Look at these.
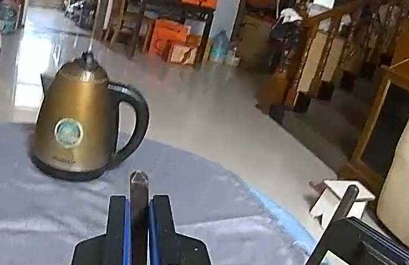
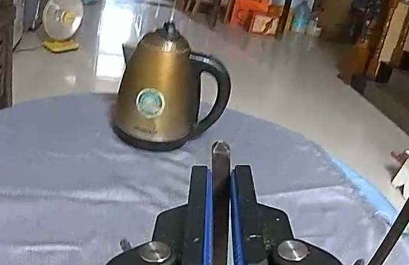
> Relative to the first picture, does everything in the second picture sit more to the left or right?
Right
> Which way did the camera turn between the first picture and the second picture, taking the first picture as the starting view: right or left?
Left
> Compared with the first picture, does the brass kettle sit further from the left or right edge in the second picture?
Left
